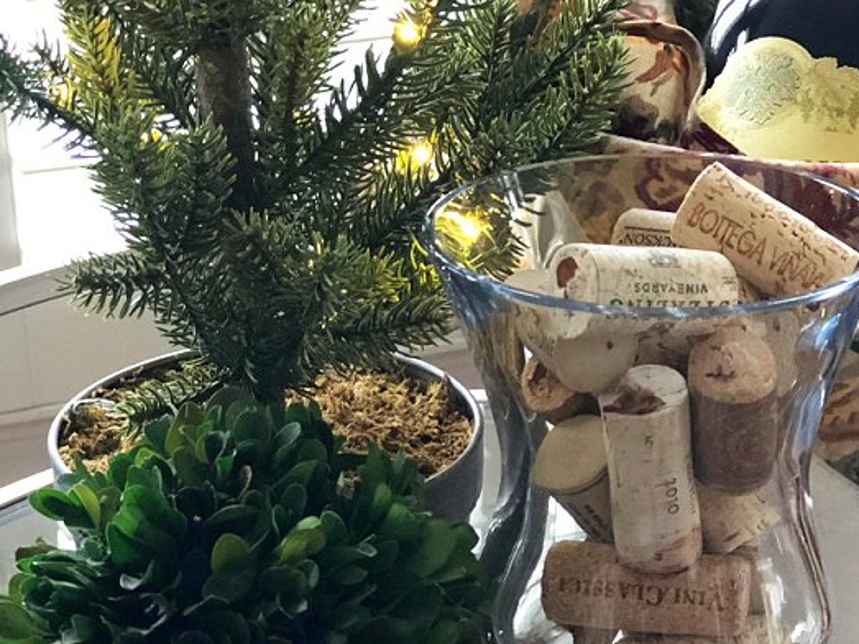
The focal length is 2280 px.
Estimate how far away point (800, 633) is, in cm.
61.4
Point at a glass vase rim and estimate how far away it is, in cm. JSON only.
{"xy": [666, 312], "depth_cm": 53.8}
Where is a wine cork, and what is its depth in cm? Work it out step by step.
Pixel: (643, 595)
Edge pixels: (541, 584), (748, 603)
Span in the image = √((748 − 541)² + (603 − 584)²) = 208 px
Physical span ≈ 5.4 cm
Depth = focal length × physical span ÷ span in the image = 2280 × 5.4 ÷ 208 = 59.2 cm
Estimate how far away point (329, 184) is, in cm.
65.6
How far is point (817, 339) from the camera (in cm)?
57.1
